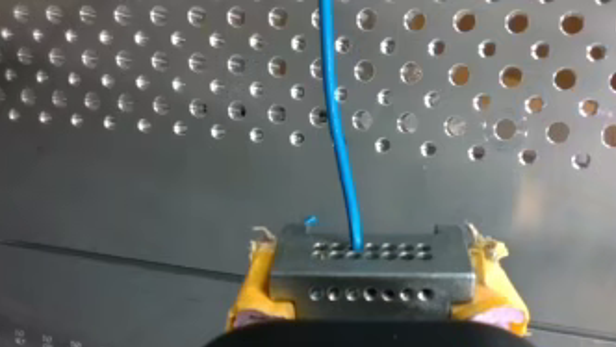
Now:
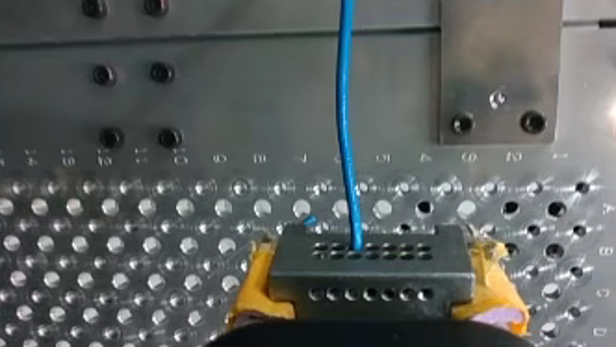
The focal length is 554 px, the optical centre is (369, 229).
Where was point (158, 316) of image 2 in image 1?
out of view
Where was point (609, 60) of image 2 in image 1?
out of view
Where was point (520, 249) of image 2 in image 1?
out of view
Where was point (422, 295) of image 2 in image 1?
moved
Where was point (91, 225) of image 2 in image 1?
out of view
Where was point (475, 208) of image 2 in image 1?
out of view
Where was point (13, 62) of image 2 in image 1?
out of view
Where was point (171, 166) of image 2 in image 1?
out of view
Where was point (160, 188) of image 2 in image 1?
out of view
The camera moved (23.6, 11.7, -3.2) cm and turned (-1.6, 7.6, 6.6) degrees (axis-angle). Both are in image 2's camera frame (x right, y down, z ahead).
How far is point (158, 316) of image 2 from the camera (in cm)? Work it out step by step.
Same point in image 1: out of view, so can't triangulate
Estimated depth: about 30.0 cm
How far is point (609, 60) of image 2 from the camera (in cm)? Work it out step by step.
Same point in image 1: out of view, so can't triangulate
Estimated depth: about 23.9 cm
